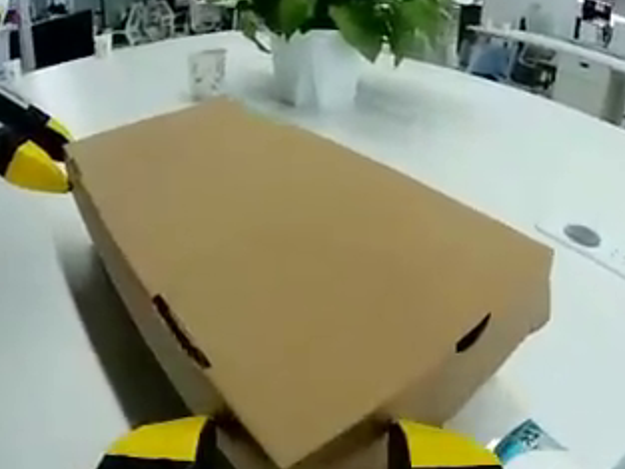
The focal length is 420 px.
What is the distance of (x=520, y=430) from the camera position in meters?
0.15

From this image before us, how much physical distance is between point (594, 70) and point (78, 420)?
3190 millimetres

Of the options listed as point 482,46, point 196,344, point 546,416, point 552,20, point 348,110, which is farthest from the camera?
point 552,20

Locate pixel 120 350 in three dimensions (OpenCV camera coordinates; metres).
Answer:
(-0.116, 0.071, 0.232)

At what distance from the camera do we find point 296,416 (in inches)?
4.07

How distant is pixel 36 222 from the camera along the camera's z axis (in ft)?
1.14

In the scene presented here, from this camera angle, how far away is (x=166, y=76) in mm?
866

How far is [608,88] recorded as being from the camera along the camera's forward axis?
2258 mm

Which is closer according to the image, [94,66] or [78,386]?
[78,386]

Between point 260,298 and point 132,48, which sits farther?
point 132,48

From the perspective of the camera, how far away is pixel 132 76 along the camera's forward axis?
0.90 metres

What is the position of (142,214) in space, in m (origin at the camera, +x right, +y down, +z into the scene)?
(-0.079, -0.009, 0.187)

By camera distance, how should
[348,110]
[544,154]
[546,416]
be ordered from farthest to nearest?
[348,110] → [544,154] → [546,416]

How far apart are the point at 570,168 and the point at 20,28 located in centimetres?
222.8

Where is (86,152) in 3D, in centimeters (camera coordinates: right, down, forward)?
(-15.3, -5.5, 25.4)

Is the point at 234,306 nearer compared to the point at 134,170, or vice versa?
the point at 234,306

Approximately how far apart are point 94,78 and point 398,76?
0.74 meters

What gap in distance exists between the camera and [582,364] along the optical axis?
226mm

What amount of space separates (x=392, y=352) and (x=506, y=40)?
4346 mm

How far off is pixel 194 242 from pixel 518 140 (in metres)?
0.56

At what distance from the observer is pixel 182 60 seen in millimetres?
1041

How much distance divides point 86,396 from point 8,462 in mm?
63

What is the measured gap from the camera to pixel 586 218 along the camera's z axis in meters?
0.38
